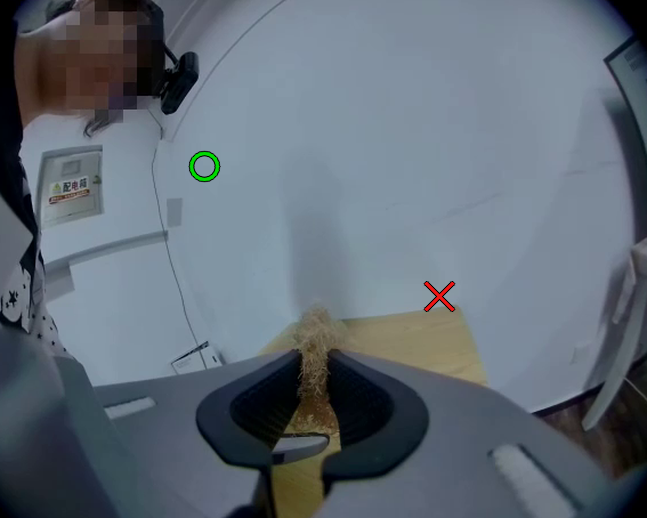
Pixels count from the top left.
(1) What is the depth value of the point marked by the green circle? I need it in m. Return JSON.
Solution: {"result_m": 0.704}
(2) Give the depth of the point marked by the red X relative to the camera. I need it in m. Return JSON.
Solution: {"result_m": 0.426}
